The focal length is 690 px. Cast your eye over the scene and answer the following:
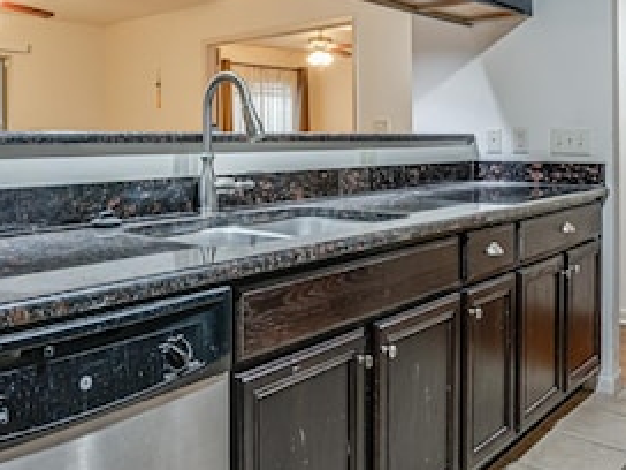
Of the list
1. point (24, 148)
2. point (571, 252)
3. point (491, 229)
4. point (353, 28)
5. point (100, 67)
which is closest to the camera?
point (24, 148)

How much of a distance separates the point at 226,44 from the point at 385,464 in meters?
3.08

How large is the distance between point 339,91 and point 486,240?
232cm

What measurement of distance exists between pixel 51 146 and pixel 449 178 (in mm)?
2084

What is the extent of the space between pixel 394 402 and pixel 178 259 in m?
0.77

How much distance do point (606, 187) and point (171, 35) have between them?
9.13 feet

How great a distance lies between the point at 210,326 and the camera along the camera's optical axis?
50.8 inches

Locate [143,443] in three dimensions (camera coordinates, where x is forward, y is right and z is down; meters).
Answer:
(1.20, -0.29, 0.34)

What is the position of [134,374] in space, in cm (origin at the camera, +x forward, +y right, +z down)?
(115, -29, 22)

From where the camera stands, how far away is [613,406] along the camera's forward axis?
10.1 ft

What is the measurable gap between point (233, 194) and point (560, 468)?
4.68 feet

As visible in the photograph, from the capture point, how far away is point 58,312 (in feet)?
3.36

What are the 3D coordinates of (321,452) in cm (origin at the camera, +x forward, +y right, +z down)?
(161, 1, 47)

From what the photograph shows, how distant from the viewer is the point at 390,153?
9.86 ft

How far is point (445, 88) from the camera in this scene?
3.49 metres

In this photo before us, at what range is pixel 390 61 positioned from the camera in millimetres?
3615

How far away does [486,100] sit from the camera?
3.39m

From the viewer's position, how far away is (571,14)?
3.08 m

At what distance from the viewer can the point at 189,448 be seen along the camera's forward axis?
129 centimetres

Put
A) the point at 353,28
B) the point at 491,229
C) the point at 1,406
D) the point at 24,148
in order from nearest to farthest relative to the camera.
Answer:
the point at 1,406
the point at 24,148
the point at 491,229
the point at 353,28

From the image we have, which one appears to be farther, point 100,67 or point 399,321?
point 100,67

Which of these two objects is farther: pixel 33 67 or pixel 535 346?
pixel 33 67

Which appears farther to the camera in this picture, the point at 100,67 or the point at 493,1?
the point at 100,67
